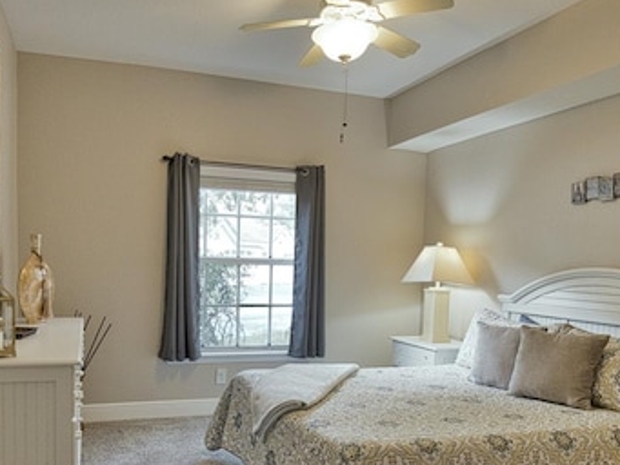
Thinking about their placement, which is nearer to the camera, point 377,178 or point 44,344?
point 44,344

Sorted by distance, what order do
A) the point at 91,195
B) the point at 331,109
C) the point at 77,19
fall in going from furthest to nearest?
the point at 331,109 > the point at 91,195 > the point at 77,19

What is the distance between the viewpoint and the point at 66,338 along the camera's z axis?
2.23 meters

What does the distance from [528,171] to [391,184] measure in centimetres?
119

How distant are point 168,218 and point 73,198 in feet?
2.32

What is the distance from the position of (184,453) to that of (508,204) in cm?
290

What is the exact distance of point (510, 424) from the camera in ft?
7.61

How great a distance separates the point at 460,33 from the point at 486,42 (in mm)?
229

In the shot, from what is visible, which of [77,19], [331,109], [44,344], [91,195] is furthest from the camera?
[331,109]

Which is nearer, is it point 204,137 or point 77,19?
point 77,19

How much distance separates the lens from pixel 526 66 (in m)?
3.45

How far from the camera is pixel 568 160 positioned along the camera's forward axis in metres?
3.69

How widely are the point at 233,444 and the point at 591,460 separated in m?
1.77

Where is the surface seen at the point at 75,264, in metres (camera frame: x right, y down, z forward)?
(-1.76, 0.24, 3.72)

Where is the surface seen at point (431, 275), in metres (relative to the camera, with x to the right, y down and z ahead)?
(0.92, 0.35, 4.24)

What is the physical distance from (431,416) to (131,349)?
7.98 feet

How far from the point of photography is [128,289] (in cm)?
386

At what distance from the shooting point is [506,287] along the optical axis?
406cm

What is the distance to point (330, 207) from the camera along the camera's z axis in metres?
4.58

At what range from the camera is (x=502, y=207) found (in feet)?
13.6

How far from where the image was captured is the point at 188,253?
154 inches

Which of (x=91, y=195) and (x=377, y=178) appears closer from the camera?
(x=91, y=195)

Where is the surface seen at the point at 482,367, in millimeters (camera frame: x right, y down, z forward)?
(985, 802, 3145)
